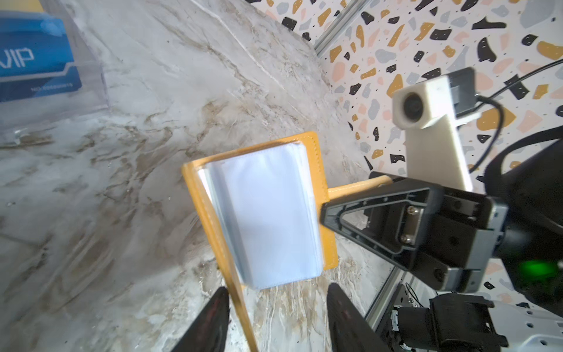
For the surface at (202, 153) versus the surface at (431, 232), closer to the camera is the surface at (431, 232).
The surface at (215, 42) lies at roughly thirty-six centimetres from the camera.
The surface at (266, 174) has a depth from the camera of twelve centimetres.
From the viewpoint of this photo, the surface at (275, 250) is fourteen centimetres away.
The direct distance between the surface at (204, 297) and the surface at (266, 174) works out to fifteen centimetres.
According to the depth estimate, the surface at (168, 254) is nineteen centimetres from the camera.
